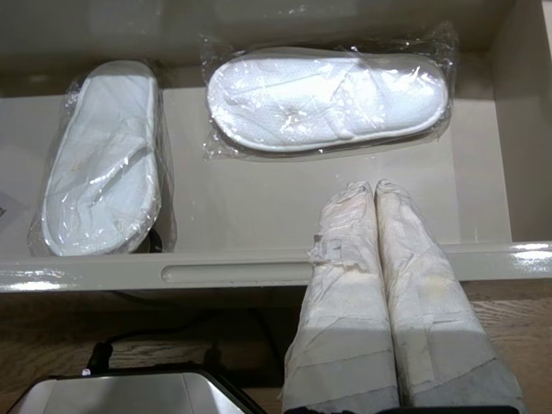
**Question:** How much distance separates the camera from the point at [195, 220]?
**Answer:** 21.3 inches

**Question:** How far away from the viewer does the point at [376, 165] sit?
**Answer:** 20.3 inches

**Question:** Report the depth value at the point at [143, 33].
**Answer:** 20.9 inches

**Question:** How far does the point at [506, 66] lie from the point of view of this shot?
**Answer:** 18.3 inches

